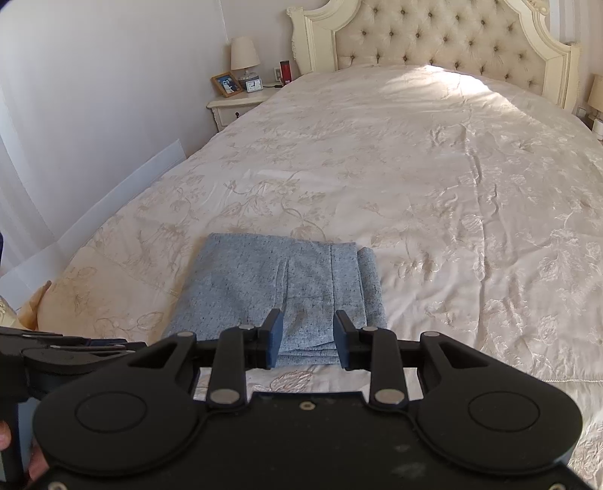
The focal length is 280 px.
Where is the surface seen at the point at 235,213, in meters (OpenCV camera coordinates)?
(-0.158, -0.082, 0.576)

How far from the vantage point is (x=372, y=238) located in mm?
485

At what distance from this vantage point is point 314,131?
0.86 metres

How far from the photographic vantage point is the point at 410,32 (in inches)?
45.30

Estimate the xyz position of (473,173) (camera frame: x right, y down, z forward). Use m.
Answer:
(0.419, -0.203, 0.613)

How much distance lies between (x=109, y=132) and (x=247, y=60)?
3.348ft

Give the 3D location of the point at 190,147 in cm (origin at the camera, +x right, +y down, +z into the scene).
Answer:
(-76.7, -67.1, 158.5)

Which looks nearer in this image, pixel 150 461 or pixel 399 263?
pixel 150 461

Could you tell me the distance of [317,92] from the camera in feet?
3.90

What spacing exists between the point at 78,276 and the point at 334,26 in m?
1.77

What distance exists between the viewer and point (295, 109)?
1.05 metres

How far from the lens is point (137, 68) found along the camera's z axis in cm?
103.5

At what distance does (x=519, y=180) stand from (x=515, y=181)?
0.066ft

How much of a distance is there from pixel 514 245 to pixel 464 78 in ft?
3.78

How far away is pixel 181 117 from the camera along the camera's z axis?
1.45 meters

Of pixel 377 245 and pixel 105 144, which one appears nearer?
pixel 377 245

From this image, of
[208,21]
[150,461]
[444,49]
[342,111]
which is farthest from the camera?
[208,21]

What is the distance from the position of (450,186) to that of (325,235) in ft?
1.08

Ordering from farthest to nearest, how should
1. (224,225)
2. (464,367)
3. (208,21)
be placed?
(208,21), (224,225), (464,367)

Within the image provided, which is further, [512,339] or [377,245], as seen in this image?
[377,245]

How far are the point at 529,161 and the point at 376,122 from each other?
0.54m

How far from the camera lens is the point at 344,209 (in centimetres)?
54.7

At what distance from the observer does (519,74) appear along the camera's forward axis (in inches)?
40.36
